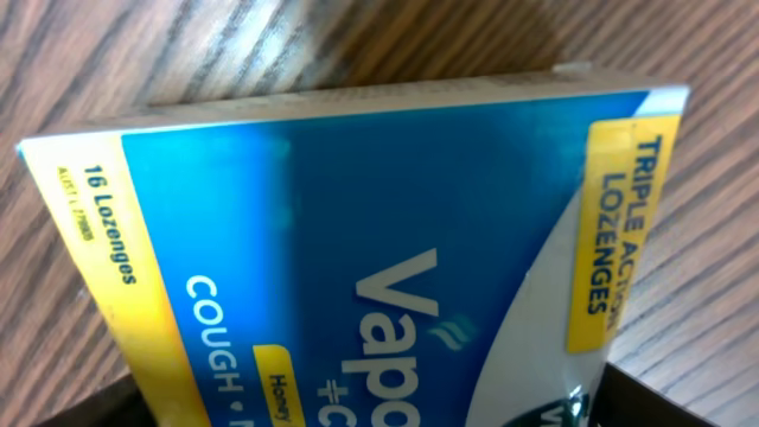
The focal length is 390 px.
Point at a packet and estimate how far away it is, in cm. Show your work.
Pixel: (357, 248)
Edge pixels: (73, 258), (642, 245)
Size in pixels = sqrt((642 - 73)^2 + (258 - 245)^2) = 569 px
True size: about 7.9 cm
Distance from the camera = focal length * true size / size in pixels = 390 * 7.9 / 569 = 5.4 cm
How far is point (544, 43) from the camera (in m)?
0.069
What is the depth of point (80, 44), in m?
0.067
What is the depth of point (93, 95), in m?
0.070
